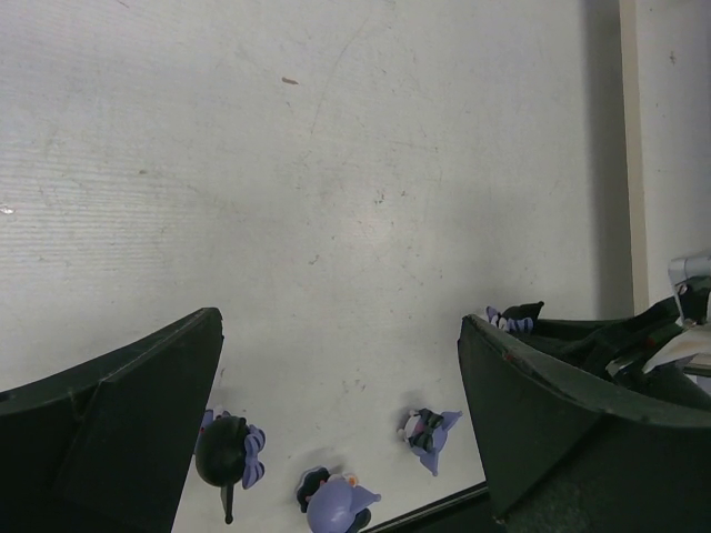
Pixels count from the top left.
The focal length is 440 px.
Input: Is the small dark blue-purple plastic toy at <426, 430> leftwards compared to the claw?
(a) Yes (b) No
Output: (b)
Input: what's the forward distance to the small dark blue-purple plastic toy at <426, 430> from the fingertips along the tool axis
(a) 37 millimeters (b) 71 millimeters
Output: (a)
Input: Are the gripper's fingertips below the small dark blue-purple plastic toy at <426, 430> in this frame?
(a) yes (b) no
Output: (b)
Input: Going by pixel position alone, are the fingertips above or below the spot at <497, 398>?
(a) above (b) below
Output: (a)
